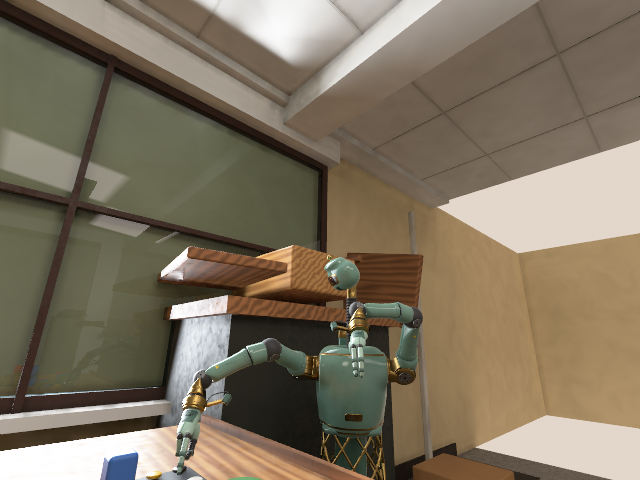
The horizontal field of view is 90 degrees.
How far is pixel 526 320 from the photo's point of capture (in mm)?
6140

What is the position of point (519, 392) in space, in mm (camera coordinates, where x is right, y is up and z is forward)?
(3181, -2431, 5139)

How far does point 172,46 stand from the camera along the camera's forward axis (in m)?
2.016

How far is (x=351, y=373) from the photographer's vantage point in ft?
3.677

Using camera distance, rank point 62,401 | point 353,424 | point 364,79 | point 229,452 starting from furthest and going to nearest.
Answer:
point 364,79, point 62,401, point 353,424, point 229,452

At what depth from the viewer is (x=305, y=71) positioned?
231.7 centimetres

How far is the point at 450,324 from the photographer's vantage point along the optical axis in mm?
4069

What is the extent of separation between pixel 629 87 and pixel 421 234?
7.286ft

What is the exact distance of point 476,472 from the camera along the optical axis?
2.127m

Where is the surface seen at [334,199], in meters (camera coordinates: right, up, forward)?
(0.137, 0.383, 3.047)

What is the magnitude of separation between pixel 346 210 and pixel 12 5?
2507 millimetres

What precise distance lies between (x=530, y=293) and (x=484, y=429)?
3.351m

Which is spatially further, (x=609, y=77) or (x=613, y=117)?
(x=613, y=117)

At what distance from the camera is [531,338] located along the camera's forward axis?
240.72 inches

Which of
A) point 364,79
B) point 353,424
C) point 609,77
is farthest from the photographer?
point 609,77

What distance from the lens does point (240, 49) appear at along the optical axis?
2153mm

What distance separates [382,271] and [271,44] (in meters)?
1.804

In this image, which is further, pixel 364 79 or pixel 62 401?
pixel 364 79

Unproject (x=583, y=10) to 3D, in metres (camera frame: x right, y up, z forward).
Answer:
(1.522, 1.326, 1.862)

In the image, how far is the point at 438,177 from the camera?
12.263 feet

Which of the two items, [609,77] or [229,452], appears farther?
[609,77]

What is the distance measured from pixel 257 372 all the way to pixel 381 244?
229.7 cm

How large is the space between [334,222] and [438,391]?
7.391 feet
